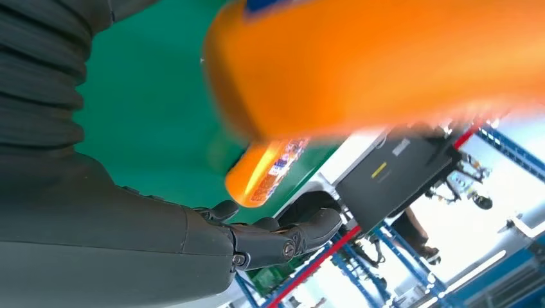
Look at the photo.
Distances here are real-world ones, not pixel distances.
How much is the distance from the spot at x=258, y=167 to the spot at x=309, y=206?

They're about 485 millimetres apart.

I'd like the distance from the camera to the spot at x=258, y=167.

It's about 450 millimetres away.

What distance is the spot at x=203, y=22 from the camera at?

272 millimetres.

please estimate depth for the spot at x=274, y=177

It's roughly 465 millimetres from the lens.

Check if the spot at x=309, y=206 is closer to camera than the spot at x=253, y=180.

No.

